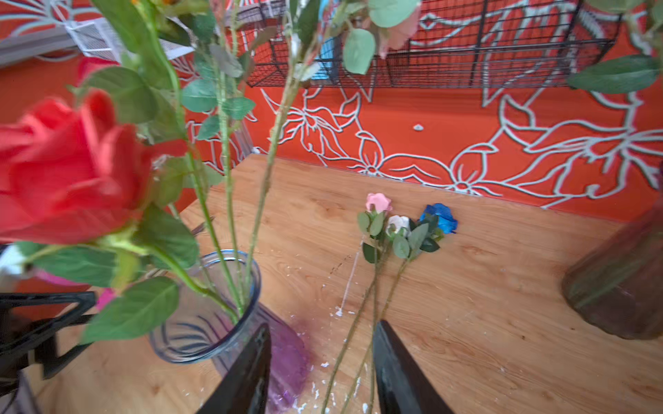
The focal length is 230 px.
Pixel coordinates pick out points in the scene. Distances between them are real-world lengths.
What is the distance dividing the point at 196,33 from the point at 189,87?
0.151 ft

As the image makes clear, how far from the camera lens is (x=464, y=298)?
38.3cm

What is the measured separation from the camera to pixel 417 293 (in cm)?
40.2

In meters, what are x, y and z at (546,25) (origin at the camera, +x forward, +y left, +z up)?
(0.347, -0.335, 0.245)

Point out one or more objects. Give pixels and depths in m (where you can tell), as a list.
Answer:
- red-orange rose (71,171): 0.086 m
- purple glass vase (203,323)
- blue rose (442,216): 0.450 m

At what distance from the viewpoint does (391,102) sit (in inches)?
21.25

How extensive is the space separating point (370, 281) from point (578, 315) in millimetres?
301

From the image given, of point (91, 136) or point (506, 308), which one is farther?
point (506, 308)

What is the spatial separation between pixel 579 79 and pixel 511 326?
1.021 feet

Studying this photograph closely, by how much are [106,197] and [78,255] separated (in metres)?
0.050

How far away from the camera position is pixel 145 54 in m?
0.157

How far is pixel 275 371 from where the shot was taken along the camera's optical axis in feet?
1.066

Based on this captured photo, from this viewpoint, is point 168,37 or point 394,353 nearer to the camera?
point 394,353

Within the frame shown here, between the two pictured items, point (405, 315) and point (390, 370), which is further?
point (405, 315)

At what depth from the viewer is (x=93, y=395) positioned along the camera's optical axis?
37.8cm

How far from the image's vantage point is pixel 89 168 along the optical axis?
9.0cm

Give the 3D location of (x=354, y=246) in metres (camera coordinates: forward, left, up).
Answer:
(0.499, -0.067, -0.093)

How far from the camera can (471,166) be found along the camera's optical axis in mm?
530
